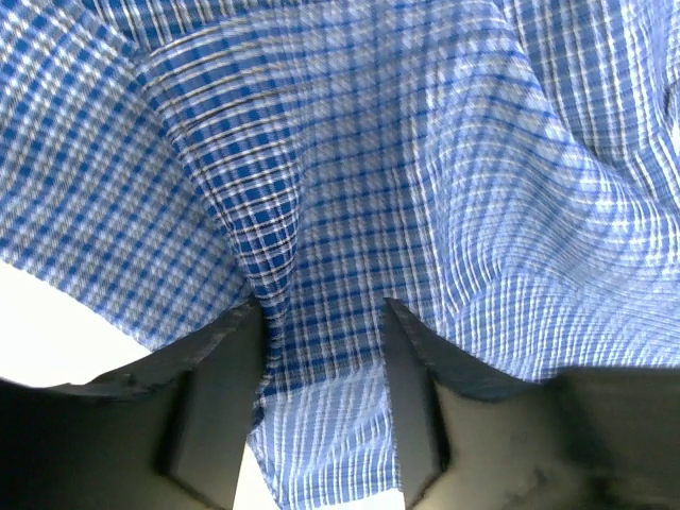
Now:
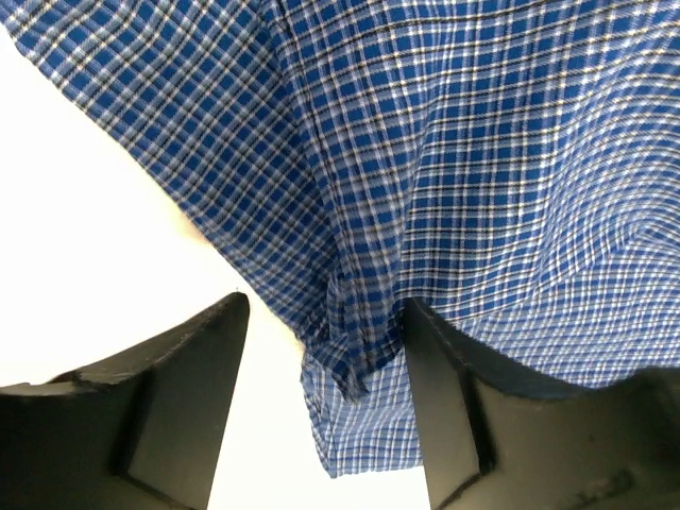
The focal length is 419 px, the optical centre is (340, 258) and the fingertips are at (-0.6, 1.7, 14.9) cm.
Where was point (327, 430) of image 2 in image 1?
[275, 481]
